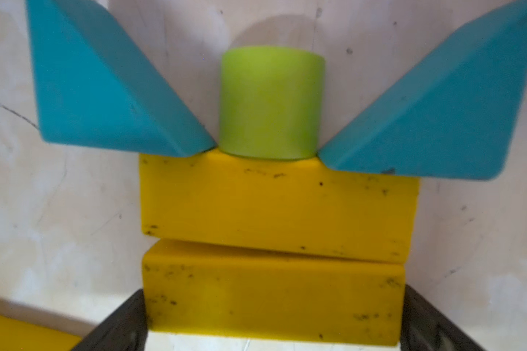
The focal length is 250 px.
camera range to the lime-green cylinder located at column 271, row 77 (cm):
7.2
the yellow block located at column 215, row 198 forward offset from the jaw tips along the gripper's pointing direction (cm):
0.6
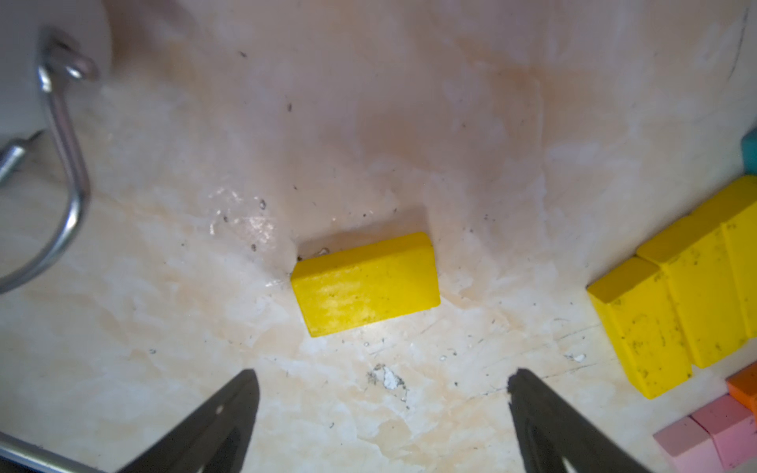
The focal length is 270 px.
camera range to the small yellow block located at column 687, row 250 (cm):
12.6
